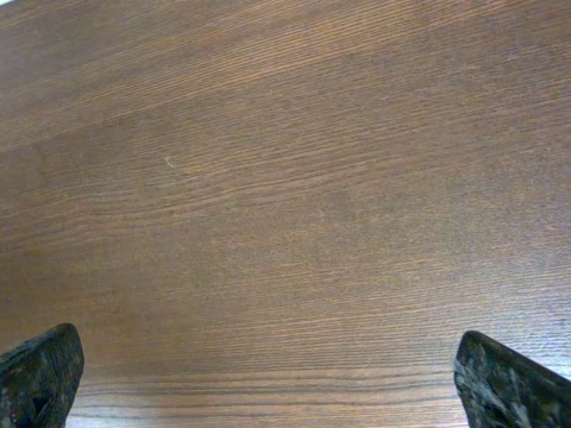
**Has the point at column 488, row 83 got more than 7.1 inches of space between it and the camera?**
yes

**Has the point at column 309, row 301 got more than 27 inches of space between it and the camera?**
no

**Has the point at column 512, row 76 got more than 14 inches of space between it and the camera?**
no

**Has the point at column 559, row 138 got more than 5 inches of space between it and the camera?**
yes

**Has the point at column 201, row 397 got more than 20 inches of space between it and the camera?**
no

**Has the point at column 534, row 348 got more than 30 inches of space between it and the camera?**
no

